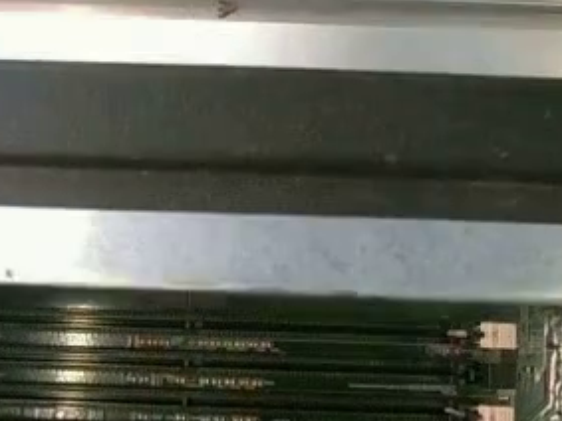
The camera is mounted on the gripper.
Estimate the camera's range to point (10, 376). Answer in m. Format: JSON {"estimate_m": 0.208}
Give me the depth of point (181, 314). Answer in m. Format: JSON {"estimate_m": 0.206}
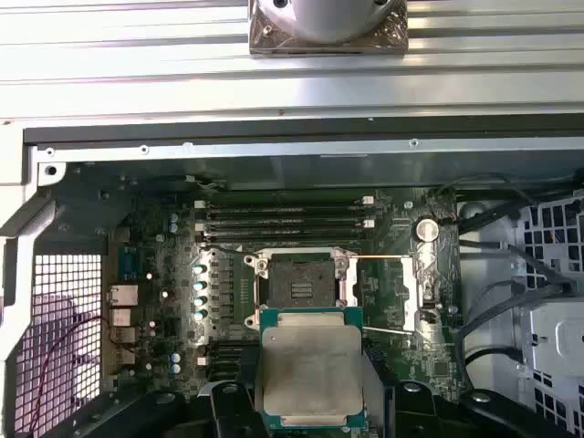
Estimate the camera's range to the cpu at pixel (310, 370). Answer in m. Format: JSON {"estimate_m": 0.158}
Give me the depth of point (22, 93). Answer in m. Format: JSON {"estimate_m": 0.355}
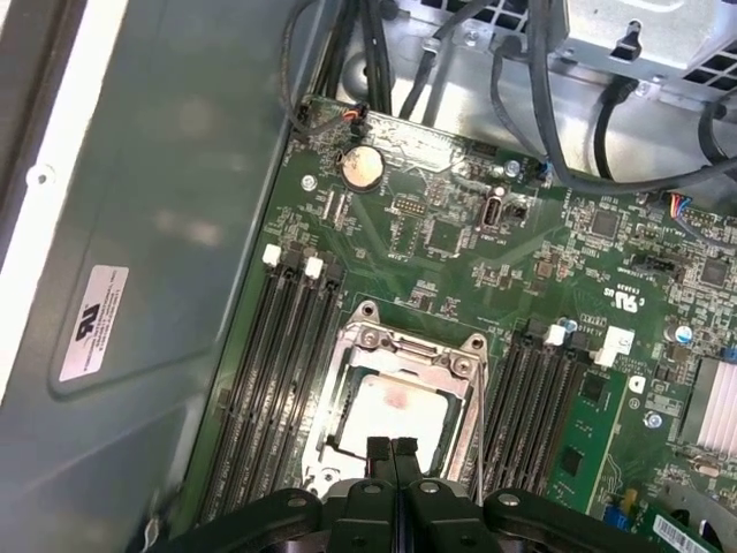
Estimate the camera's range to the chip at pixel (392, 408). Answer in m. Format: JSON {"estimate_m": 0.216}
Give me the depth of point (500, 189). Answer in m. Format: JSON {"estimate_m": 0.214}
